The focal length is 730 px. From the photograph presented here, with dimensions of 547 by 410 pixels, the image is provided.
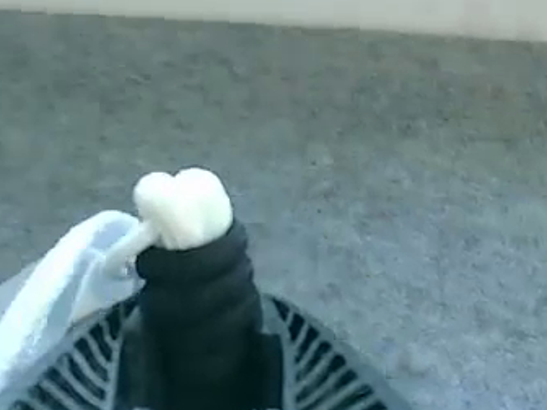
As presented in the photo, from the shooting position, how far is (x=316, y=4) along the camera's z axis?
1.551 feet

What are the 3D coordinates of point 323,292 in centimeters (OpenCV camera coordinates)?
(2.3, 4.1, 34.8)

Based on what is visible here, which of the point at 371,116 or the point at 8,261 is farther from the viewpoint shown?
the point at 371,116

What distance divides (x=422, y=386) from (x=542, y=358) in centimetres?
6.2

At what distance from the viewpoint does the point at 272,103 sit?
42.9cm

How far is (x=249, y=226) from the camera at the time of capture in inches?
14.42

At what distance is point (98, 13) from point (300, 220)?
206mm

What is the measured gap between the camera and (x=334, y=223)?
1.232ft

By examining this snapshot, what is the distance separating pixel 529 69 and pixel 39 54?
0.31m

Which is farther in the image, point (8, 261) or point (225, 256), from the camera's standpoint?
point (8, 261)

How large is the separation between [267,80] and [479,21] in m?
0.16

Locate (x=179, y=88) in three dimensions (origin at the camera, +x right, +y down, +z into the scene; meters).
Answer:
(-0.055, -0.068, 0.426)

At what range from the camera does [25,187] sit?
361 millimetres

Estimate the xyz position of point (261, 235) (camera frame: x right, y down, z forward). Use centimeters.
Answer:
(-0.6, 1.5, 36.3)

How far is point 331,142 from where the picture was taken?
1.360ft

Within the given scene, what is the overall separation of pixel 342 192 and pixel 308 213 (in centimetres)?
2.5

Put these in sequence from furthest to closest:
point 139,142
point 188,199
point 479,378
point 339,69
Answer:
point 339,69 → point 139,142 → point 479,378 → point 188,199

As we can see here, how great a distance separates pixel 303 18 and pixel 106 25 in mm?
128

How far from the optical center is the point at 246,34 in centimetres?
46.9

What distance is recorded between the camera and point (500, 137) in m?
0.44

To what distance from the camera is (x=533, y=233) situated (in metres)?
0.39

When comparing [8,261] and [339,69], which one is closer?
[8,261]

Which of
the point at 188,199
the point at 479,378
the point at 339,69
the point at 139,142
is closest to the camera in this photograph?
the point at 188,199
